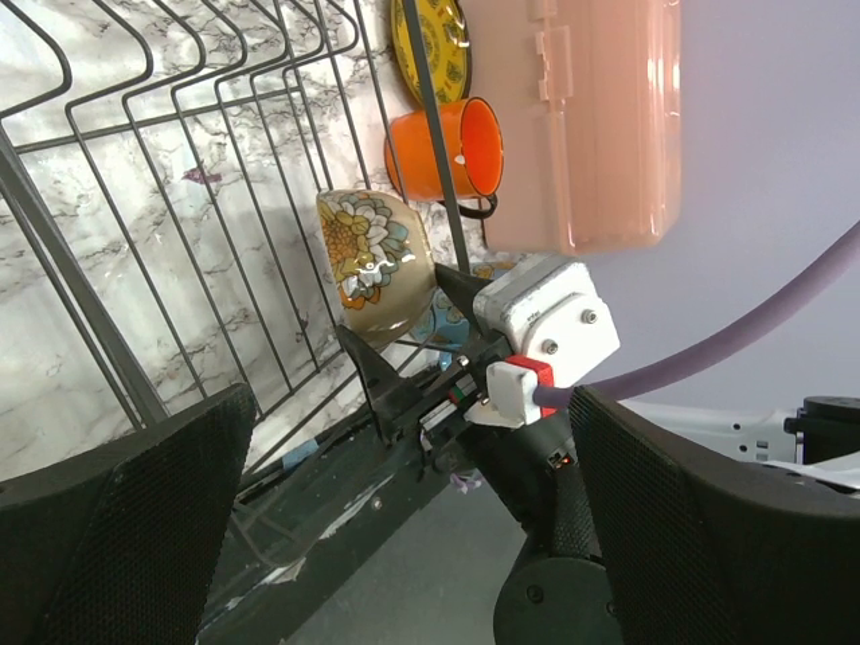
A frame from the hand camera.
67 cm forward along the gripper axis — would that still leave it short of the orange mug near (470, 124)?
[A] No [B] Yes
A

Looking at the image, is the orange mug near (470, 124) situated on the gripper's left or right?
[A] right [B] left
A

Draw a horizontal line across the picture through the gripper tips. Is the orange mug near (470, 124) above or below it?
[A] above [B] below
A

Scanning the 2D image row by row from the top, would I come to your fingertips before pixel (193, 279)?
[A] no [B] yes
A

